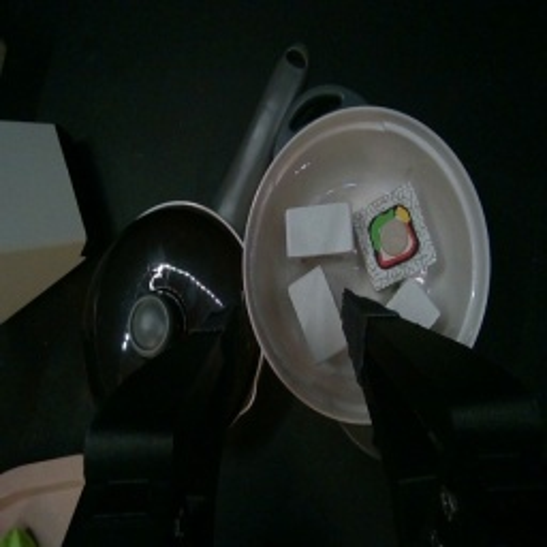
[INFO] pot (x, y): (154,302)
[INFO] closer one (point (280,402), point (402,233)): point (402,233)
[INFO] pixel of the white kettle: not in view
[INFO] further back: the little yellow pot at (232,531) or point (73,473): not in frame
